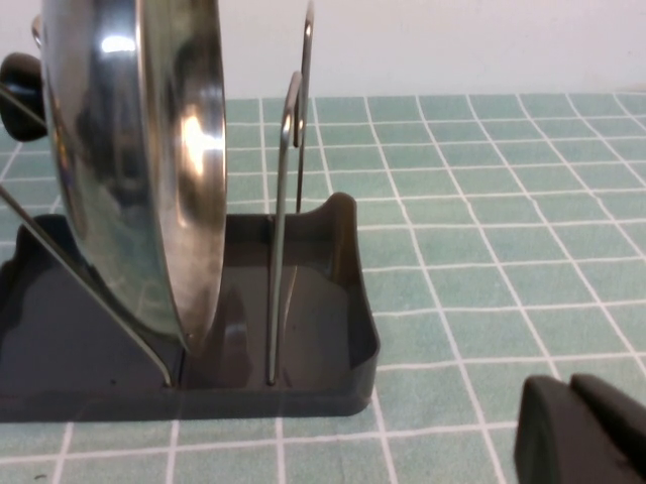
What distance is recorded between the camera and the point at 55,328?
35.4cm

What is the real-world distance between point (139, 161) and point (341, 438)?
0.607ft

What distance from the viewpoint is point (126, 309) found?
23.4 cm

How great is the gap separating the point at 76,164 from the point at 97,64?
32 millimetres

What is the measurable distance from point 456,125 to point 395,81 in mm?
81

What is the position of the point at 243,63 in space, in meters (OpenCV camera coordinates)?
(-0.073, -0.181, 0.578)

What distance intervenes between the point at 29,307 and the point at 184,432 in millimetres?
134

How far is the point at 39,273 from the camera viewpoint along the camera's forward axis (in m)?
0.387

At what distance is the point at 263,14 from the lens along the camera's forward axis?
1.807 feet

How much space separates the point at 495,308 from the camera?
39.1 cm

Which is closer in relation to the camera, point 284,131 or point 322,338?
point 284,131

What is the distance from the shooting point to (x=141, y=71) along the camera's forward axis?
170mm

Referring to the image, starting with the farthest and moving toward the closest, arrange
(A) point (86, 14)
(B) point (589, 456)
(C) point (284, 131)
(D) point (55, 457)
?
(D) point (55, 457), (C) point (284, 131), (A) point (86, 14), (B) point (589, 456)

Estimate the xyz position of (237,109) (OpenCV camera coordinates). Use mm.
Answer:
(-80, -140, 586)

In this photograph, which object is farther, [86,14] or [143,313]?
[143,313]

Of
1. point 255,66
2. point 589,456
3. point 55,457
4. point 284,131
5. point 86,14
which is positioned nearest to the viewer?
point 589,456

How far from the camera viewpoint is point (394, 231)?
0.450 m

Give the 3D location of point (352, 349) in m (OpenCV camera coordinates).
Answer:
(0.018, 0.054, 0.353)

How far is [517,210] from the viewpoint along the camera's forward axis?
48.3 cm

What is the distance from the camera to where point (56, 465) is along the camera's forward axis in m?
0.286

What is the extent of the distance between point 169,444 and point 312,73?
16.07 inches

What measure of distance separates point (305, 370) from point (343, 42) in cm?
36.1

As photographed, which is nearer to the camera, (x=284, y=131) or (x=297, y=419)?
(x=284, y=131)
